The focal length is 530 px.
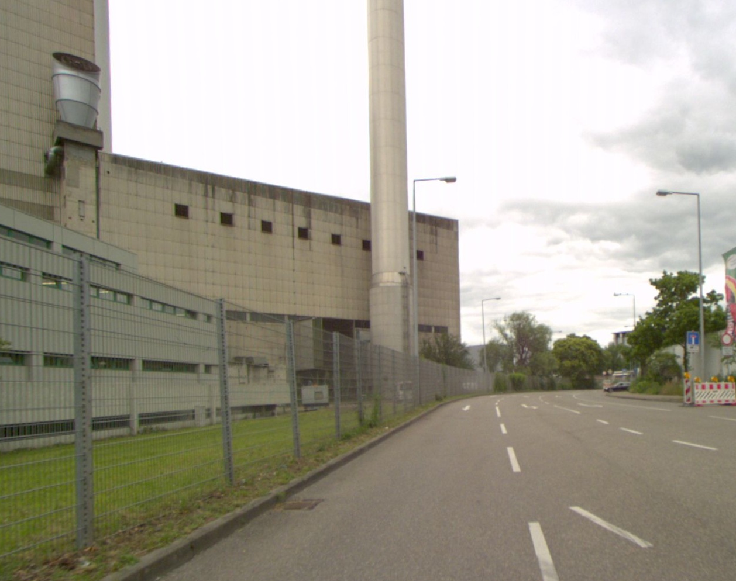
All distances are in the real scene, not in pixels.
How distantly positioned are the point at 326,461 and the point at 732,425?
1121cm

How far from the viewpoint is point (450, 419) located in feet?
67.2

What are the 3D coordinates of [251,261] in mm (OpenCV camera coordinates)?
(-13896, -3132, 73513)

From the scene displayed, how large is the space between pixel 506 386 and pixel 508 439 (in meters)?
57.3

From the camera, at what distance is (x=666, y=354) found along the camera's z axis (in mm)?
43073

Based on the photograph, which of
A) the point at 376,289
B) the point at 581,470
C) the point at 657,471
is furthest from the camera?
the point at 376,289

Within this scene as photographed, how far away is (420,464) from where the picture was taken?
395 inches

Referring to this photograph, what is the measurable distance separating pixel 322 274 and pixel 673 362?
4922 cm

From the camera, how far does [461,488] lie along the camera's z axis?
757cm

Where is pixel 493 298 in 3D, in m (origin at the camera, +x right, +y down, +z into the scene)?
(15.40, 0.97, 64.09)

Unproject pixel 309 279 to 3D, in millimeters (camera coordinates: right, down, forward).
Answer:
(-7301, -1171, 77244)

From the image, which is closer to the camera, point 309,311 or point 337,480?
point 337,480

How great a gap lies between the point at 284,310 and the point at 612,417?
198 ft

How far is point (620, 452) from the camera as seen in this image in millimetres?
9650

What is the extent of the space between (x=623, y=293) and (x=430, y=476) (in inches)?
2202

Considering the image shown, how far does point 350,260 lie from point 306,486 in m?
73.4

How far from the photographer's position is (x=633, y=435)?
1186 cm

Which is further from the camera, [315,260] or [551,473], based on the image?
[315,260]

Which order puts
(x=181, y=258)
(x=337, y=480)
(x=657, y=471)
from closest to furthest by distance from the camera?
1. (x=657, y=471)
2. (x=337, y=480)
3. (x=181, y=258)

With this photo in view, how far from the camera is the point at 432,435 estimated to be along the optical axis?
15289 mm

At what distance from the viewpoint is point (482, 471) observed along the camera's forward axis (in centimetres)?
879

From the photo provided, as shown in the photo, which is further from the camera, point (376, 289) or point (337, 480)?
point (376, 289)

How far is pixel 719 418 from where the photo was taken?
586 inches
